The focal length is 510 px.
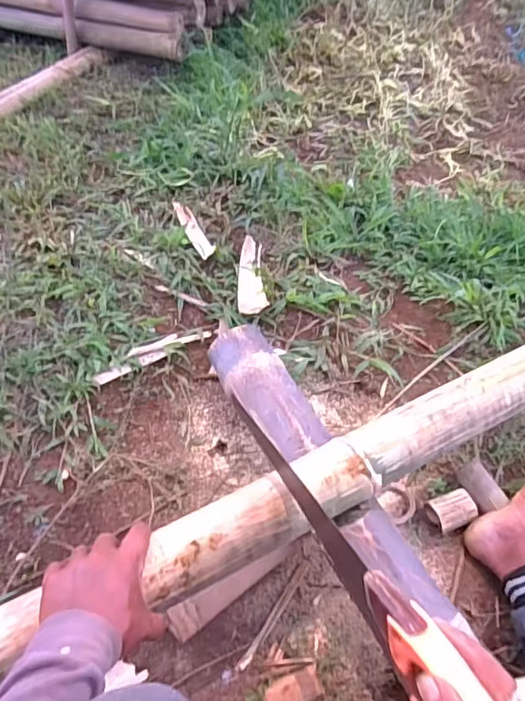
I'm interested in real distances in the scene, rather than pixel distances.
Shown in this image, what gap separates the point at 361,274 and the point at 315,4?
1.932 metres

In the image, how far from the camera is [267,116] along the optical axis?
169.8 centimetres

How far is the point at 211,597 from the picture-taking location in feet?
2.104

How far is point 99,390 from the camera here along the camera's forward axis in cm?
88.4

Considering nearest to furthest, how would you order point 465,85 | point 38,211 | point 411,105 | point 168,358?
point 168,358, point 38,211, point 411,105, point 465,85

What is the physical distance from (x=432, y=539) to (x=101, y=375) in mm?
608

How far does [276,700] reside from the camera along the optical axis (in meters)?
0.613

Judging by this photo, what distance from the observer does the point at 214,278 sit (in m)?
1.115

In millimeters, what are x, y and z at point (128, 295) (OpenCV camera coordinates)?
(-276, -113, 1056)

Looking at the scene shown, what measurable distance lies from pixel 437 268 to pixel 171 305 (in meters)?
0.629

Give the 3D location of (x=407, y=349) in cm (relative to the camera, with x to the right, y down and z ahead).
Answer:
(29.7, -0.3, 105.1)

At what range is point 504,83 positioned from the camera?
2107 mm

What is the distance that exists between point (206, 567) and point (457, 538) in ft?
1.408

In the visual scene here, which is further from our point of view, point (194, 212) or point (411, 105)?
point (411, 105)

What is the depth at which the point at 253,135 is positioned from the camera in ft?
5.177

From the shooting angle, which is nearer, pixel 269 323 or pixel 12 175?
pixel 269 323

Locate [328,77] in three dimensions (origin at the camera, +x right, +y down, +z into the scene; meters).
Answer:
(0.261, -1.074, 2.009)

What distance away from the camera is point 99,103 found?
5.429 ft

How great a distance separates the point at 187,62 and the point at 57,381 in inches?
54.78

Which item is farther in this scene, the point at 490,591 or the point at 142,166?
the point at 142,166

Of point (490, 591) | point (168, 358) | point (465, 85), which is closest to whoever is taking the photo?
point (490, 591)

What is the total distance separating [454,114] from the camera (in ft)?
5.983

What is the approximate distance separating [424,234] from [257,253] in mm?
426
